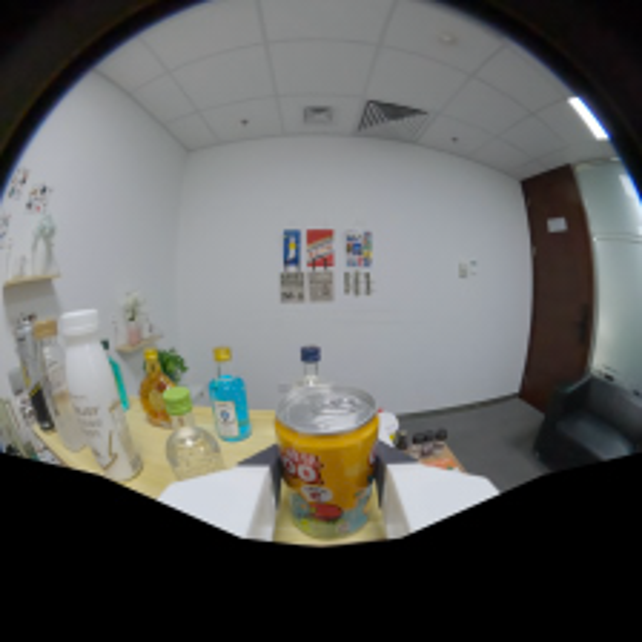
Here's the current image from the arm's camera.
If you measured from the camera, would the orange can at pixel (325, 460) or the blue bottle at pixel (227, 402) be closer?
[A] the blue bottle
[B] the orange can
Answer: B
If I'm looking through this camera, how far away is the point at (482, 408)?
[A] 1.2 feet
[B] 3.9 feet
[C] 6.9 feet
[D] 2.2 feet
Answer: C
The blue bottle at pixel (227, 402) from the orange can at pixel (325, 460), distance?
[A] 0.5 feet
[B] 0.2 feet
[C] 1.0 feet
[D] 0.1 feet
Answer: A
